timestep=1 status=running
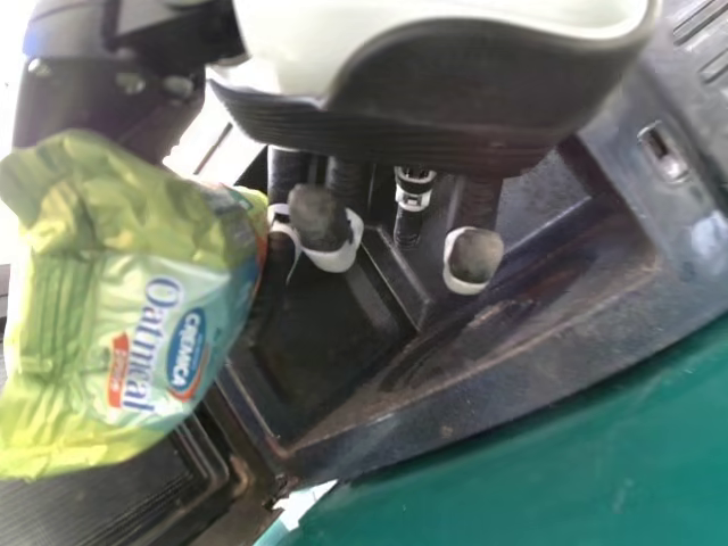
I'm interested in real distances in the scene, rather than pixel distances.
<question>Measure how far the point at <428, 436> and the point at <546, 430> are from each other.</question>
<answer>2.8 inches.</answer>
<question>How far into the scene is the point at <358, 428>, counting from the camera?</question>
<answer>10.3 inches.</answer>
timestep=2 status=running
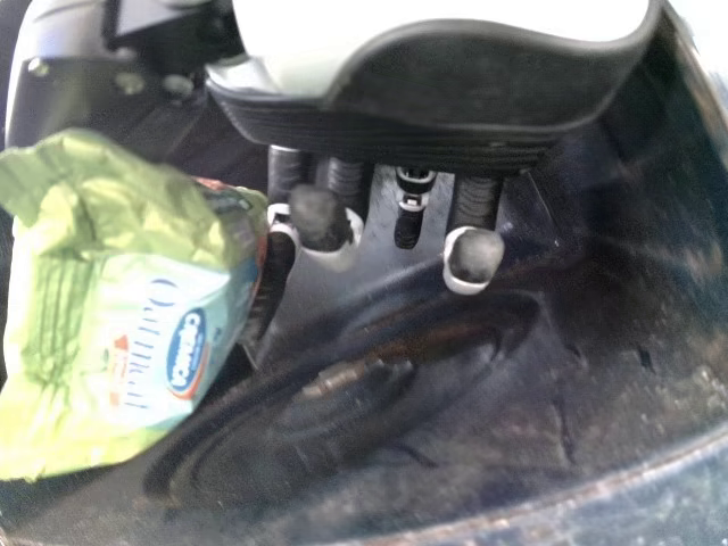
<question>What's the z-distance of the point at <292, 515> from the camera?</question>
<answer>3.4 inches.</answer>
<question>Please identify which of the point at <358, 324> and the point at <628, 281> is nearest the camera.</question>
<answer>The point at <628, 281>.</answer>
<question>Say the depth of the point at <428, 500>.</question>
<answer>2.8 inches.</answer>
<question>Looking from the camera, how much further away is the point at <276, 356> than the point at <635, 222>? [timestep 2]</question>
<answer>10.7 inches.</answer>
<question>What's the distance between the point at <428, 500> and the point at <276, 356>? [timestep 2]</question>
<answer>13.2 inches.</answer>
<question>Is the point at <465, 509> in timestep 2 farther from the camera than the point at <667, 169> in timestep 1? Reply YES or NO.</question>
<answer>NO.</answer>
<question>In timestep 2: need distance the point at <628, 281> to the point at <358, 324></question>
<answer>9.8 inches.</answer>
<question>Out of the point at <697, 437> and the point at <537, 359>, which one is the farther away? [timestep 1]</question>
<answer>The point at <537, 359>.</answer>
